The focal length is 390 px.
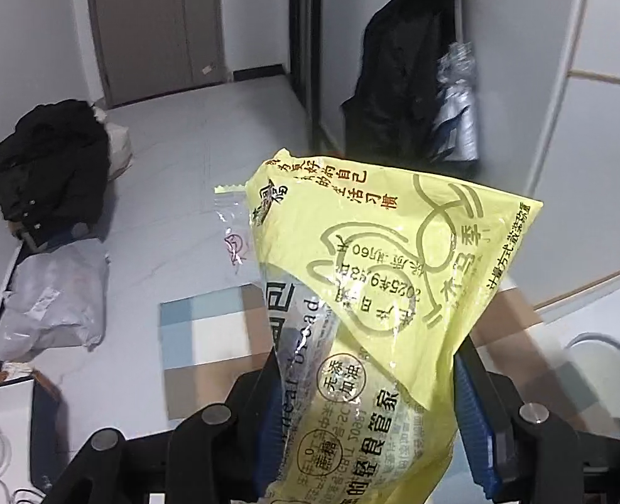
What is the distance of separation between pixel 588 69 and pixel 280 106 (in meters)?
1.726

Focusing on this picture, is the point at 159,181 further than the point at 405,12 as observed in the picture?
Yes

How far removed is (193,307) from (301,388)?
37.7cm

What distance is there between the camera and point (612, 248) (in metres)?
0.711

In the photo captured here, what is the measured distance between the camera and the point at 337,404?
9.5 cm

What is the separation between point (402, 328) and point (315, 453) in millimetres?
42

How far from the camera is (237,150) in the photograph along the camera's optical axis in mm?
1586

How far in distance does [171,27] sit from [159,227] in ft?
4.926

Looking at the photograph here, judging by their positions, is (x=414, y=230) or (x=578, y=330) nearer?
(x=414, y=230)

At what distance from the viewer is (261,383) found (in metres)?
0.092

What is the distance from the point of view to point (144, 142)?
171.8 cm

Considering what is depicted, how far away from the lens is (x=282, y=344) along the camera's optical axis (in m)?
0.102

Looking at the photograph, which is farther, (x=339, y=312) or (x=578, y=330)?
(x=578, y=330)

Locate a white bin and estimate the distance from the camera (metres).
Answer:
(605, 378), 0.595 metres

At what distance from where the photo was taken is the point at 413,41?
0.497 m

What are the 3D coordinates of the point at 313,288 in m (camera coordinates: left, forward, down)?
(-0.001, 0.104, 0.010)

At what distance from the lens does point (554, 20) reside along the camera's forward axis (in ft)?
1.100

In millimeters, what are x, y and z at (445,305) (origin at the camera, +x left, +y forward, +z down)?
(-37, 101, 15)
